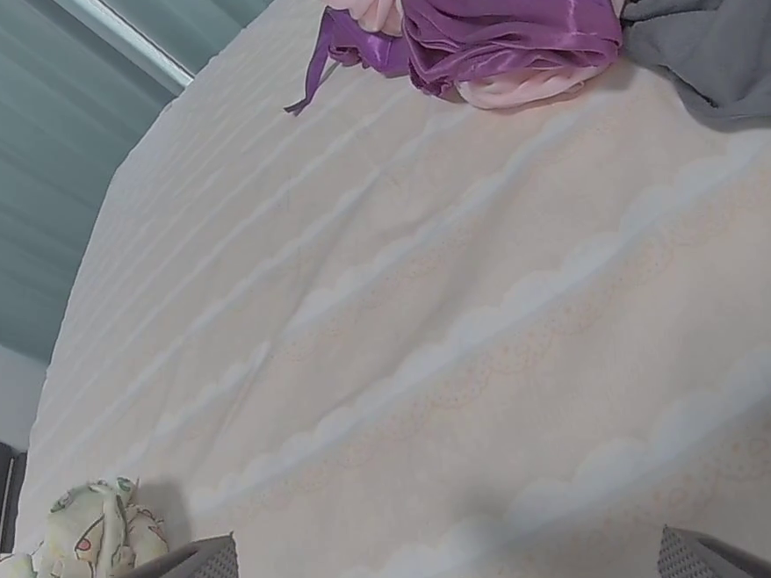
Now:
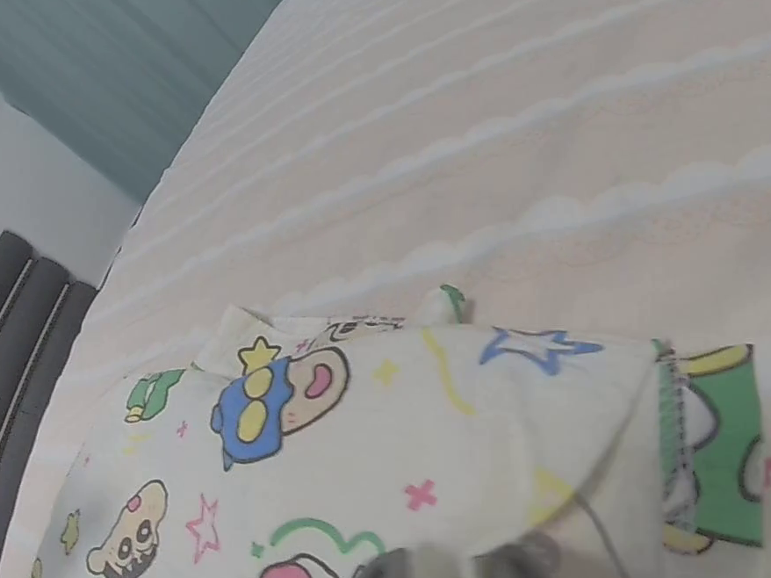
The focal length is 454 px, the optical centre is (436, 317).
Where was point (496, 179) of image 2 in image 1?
[154, 401]
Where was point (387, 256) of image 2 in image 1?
[122, 453]
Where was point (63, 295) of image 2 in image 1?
[11, 470]
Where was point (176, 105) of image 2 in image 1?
[60, 273]
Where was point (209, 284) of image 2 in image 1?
[69, 473]
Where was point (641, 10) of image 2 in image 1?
[227, 244]
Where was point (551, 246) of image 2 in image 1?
[162, 444]
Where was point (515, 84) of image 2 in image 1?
[170, 322]
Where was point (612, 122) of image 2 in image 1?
[190, 356]
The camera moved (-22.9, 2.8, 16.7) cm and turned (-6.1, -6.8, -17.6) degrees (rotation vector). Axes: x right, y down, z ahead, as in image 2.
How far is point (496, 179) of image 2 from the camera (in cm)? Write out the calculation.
Match in image 1: (154, 401)
Lens distortion: too large to triangulate
Depth by eye ≈ 20.5 cm
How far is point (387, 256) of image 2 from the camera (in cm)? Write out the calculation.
Match in image 1: (122, 453)
Lens distortion: too large to triangulate
Depth by eye ≈ 21.5 cm
